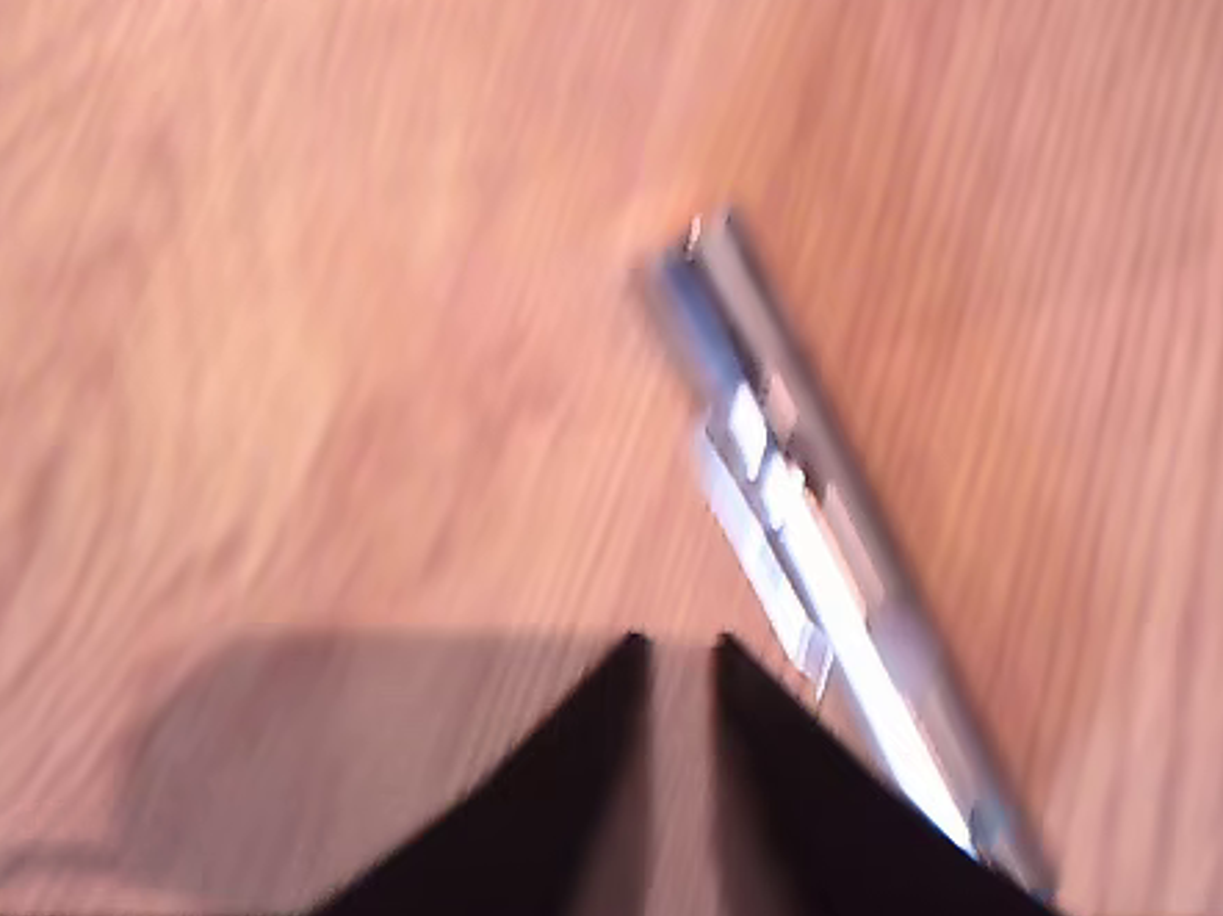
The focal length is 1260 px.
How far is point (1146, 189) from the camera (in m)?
0.19
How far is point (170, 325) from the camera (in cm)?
16.2
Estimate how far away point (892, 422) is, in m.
0.19
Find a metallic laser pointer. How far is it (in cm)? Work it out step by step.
Pixel: (795, 510)
Opposite edges: (767, 611), (894, 549)
Span in the image = √((894 − 767)² + (611 − 549)²) = 141 px
Real span ≈ 2.0 cm
Distance = focal length × real span / span in the image = 1260 × 2.0 / 141 = 17.9 cm
